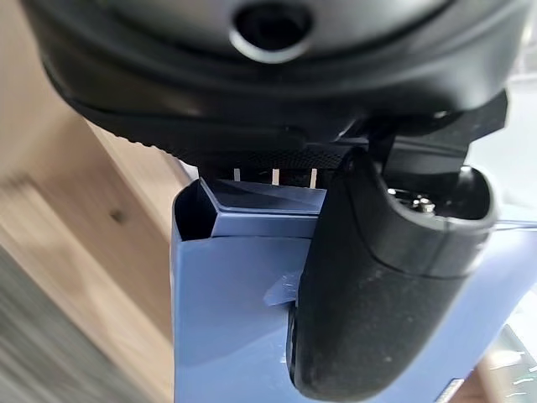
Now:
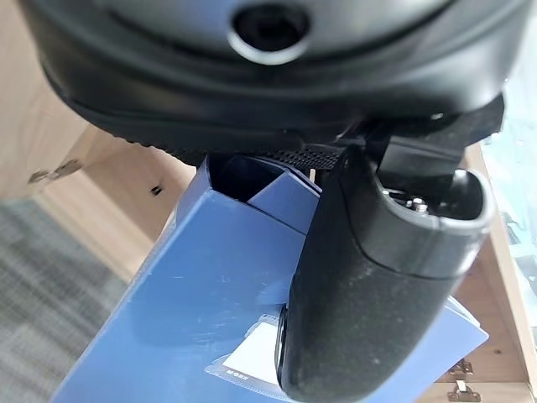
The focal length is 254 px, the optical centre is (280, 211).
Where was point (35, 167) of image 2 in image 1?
out of view
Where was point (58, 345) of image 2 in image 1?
out of view
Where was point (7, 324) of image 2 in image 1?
out of view
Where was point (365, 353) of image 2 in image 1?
moved
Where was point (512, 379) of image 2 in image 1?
out of view
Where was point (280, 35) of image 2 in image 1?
on the gripper
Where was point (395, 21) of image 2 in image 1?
on the gripper
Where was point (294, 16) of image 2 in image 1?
on the gripper
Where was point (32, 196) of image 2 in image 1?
out of view
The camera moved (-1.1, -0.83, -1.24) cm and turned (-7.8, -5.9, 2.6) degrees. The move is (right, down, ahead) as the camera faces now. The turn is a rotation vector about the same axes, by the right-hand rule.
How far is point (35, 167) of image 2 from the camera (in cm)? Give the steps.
Same point in image 1: out of view, so can't triangulate
Depth ≈ 46.7 cm
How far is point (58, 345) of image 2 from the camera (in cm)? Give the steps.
Same point in image 1: out of view, so can't triangulate
Depth ≈ 54.9 cm
